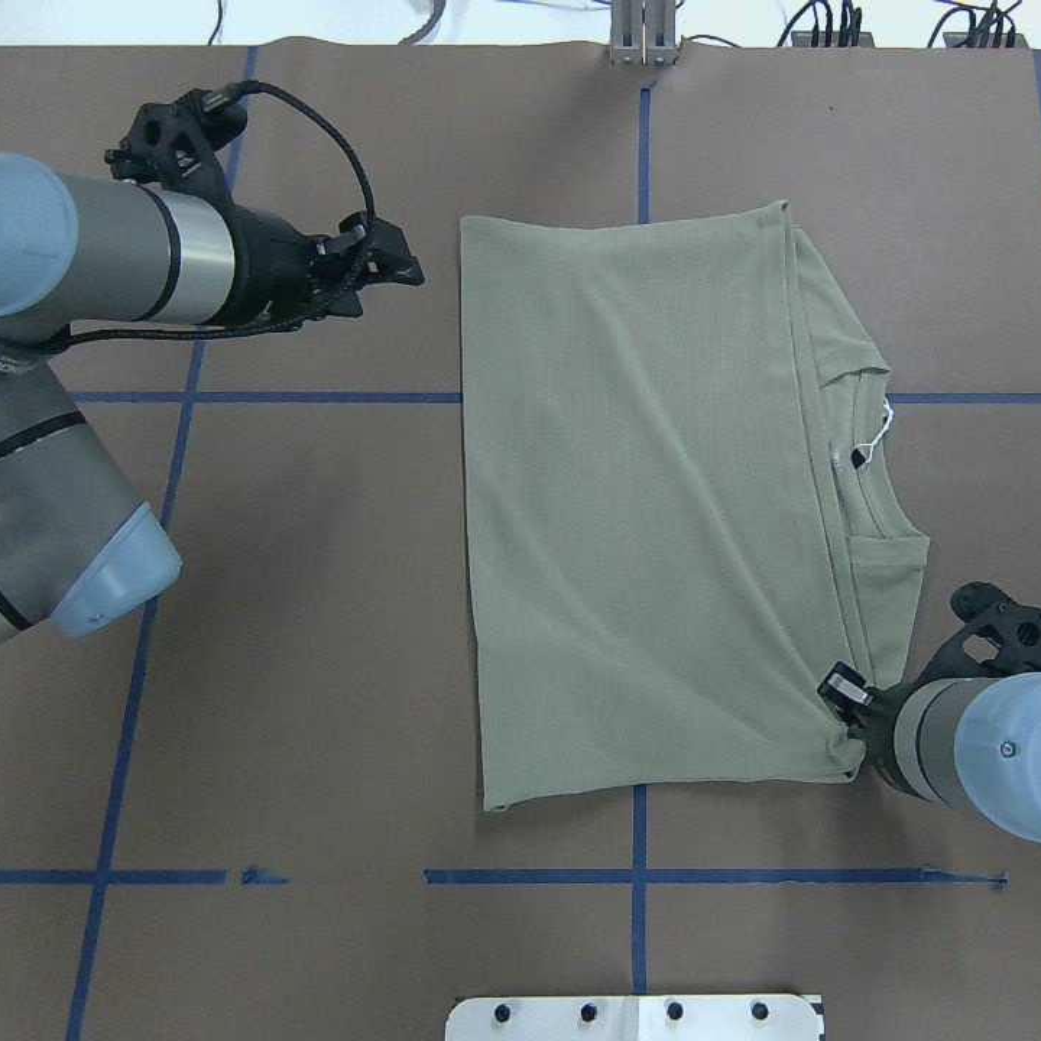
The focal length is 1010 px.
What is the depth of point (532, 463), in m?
0.865
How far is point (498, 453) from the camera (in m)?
0.862
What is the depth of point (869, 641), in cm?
81.7
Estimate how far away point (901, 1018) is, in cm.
72.5
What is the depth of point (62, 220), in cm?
48.4
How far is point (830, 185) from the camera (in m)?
0.982
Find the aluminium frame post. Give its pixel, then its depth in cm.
(641, 32), 99.0 cm
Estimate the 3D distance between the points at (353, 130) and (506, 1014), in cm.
79.9
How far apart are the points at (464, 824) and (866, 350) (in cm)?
52.5
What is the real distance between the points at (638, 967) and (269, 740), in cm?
33.2
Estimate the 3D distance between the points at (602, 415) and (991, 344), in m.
0.362
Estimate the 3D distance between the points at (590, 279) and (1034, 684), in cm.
57.9
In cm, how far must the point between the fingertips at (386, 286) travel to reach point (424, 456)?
16.7
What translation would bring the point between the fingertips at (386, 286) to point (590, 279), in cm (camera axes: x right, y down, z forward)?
14.4, -3.9, 14.3
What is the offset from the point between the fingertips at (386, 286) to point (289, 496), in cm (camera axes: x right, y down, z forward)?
-10.8, 15.7, 9.3
